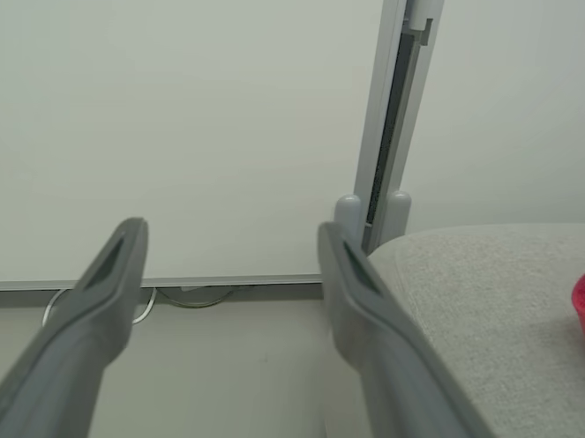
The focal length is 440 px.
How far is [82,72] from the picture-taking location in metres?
0.534

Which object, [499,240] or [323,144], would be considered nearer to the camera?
[499,240]

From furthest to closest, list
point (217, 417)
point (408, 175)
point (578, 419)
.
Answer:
point (408, 175), point (217, 417), point (578, 419)

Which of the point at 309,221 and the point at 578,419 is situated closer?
the point at 578,419

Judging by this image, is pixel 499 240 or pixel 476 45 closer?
pixel 499 240

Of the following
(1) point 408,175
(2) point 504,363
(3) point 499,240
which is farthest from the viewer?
(1) point 408,175

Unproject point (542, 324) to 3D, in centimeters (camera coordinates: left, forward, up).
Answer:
(-17.0, 31.6, -7.3)

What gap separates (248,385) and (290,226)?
259 millimetres

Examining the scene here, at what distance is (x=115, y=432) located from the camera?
1.899ft

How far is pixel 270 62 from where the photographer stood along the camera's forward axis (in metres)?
0.568

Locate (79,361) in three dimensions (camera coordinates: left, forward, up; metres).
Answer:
(0.035, 0.067, -0.024)

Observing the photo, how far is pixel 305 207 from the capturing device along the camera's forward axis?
0.700 m

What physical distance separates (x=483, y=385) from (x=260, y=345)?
497mm

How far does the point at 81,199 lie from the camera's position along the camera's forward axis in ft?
2.074

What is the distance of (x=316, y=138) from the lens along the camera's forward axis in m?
0.638

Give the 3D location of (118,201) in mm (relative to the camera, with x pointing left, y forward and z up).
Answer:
(271, 644, 27)

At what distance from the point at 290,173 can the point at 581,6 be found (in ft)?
1.440

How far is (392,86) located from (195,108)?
27.9 centimetres

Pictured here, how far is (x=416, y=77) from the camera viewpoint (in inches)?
24.25

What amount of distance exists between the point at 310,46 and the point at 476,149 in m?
0.309

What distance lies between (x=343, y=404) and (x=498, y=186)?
48.4cm

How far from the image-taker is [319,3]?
53.9 centimetres

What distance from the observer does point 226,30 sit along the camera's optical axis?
53.7cm
